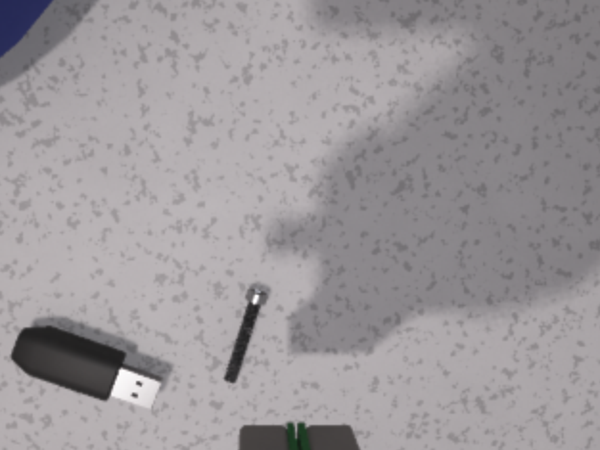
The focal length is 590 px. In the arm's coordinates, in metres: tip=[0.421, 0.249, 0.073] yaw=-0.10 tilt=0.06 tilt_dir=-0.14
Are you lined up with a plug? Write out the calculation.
Plug: pixel (83, 366)
Going straight down, the gripper lands at: (275, 372)
Gap right in the image ≈ -0.053 m
Gap up in the image ≈ 0.006 m
Image right, in the arm's axes = (cos(yaw), sin(yaw)) = (cos(-0.10), sin(-0.10)) = (0.995, -0.100)
Image up, in the arm's axes = (-sin(yaw), cos(yaw)) = (0.100, 0.995)
Move = gap right × image right + gap up × image up = -0.053 × (0.995, -0.100) + 0.006 × (0.100, 0.995) = (-0.052, 0.011) m
New position = tip + move = (0.421, 0.249) + (-0.052, 0.011) = (0.369, 0.260) m
Distance to move = √((-0.052)² + 0.011²) = 0.053 m
Lined up (within 0.02 m)? 0.053 ≥ 0.02, so no
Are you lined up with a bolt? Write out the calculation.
Bolt: pixel (244, 334)
Going straight down, the gripper lands at: (275, 372)
Gap right in the image ≈ -0.010 m
Gap up in the image ≈ 0.012 m
Image right, in the arm's axes = (cos(yaw), sin(yaw)) = (cos(-0.10), sin(-0.10)) = (0.995, -0.100)
Image up, in the arm's axes = (-sin(yaw), cos(yaw)) = (0.100, 0.995)
Move = gap right × image right + gap up × image up = -0.010 × (0.995, -0.100) + 0.012 × (0.100, 0.995) = (-0.009, 0.013) m
New position = tip + move = (0.421, 0.249) + (-0.009, 0.013) = (0.412, 0.262) m
Distance to move = √((-0.009)² + 0.013²) = 0.016 m
Lined up (within 0.02 m)? 0.016 < 0.02, so yes
